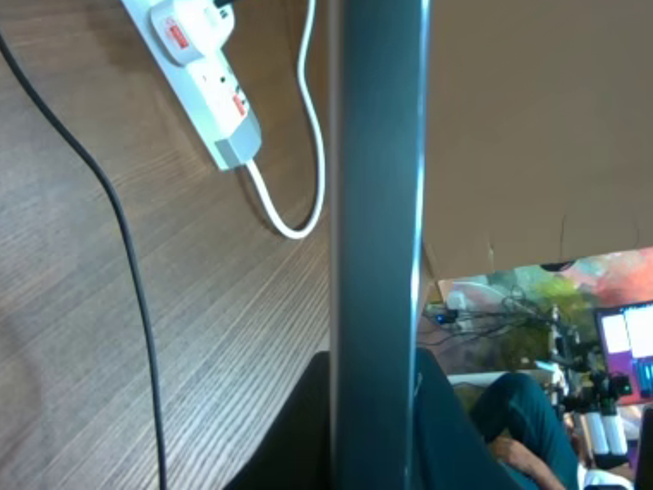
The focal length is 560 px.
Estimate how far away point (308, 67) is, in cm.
68.2
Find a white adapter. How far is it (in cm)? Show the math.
Location: (177, 18)
Endpoints: (155, 60), (232, 15)
Span in pixels = sqrt((232 - 155)^2 + (60 - 15)^2) = 89 px
Physical span ≈ 7.0 cm
Depth = focal length * physical span / span in pixels = 560 * 7.0 / 89 = 44.0 cm
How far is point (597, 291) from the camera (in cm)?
242.5
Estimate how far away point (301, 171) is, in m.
0.625
